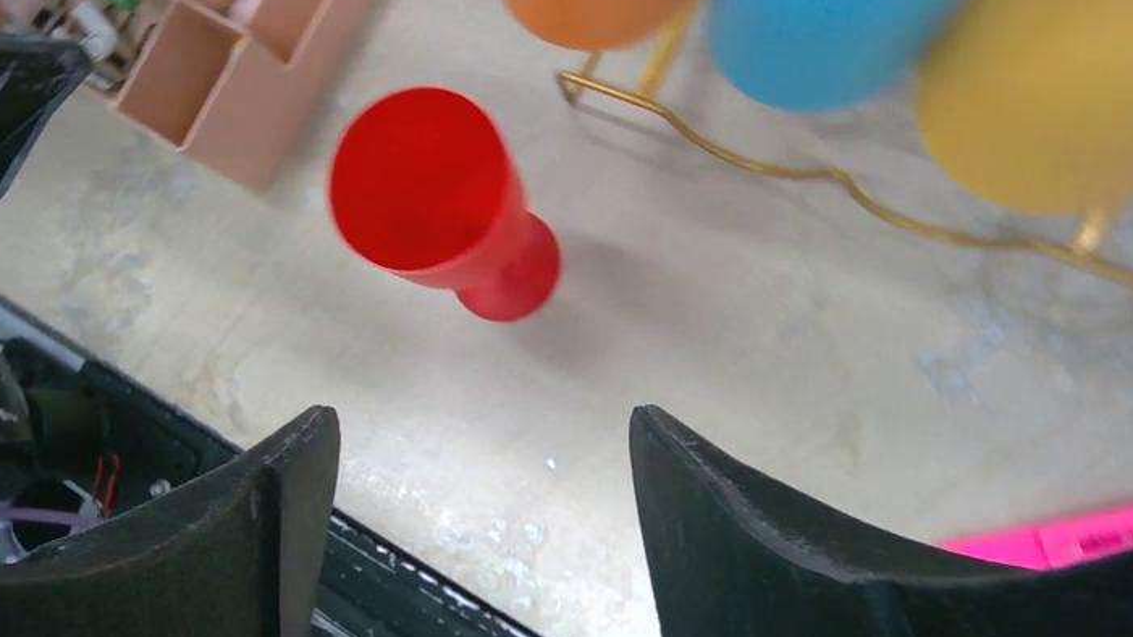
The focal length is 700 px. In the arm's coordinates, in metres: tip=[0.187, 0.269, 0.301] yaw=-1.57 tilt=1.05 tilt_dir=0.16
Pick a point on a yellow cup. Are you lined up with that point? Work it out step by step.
Yellow cup: pixel (1041, 68)
Where the gripper would land if it went straight down: (620, 432)
Offset right in the image ≈ 0.135 m
Offset up in the image ≈ 0.092 m
Image right, in the arm's axes = (cos(yaw), sin(yaw)) = (cos(-1.57), sin(-1.57)) = (0.001, -1.000)
Image up, in the arm's axes = (-sin(yaw), cos(yaw)) = (1.000, 0.001)
Move = offset right × image right + offset up × image up = 0.135 × (0.001, -1.000) + 0.092 × (1.000, 0.001) = (0.092, -0.135) m
Target = tip + move = (0.187, 0.269) + (0.092, -0.135) = (0.279, 0.134) m
Length of the move = √(0.092² + (-0.135)²) = 0.163 m
Lined up (within 0.02 m)? 0.163 ≥ 0.02, so no
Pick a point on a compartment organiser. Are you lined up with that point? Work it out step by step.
Compartment organiser: pixel (162, 78)
Where the gripper would land if it went straight down: (620, 432)
Offset right in the image ≈ -0.281 m
Offset up in the image ≈ 0.229 m
Image right, in the arm's axes = (cos(yaw), sin(yaw)) = (cos(-1.57), sin(-1.57)) = (0.001, -1.000)
Image up, in the arm's axes = (-sin(yaw), cos(yaw)) = (1.000, 0.001)
Move = offset right × image right + offset up × image up = -0.281 × (0.001, -1.000) + 0.229 × (1.000, 0.001) = (0.229, 0.281) m
Target = tip + move = (0.187, 0.269) + (0.229, 0.281) = (0.416, 0.550) m
Length of the move = √(0.229² + 0.281²) = 0.362 m
Lined up (within 0.02 m)? 0.362 ≥ 0.02, so no
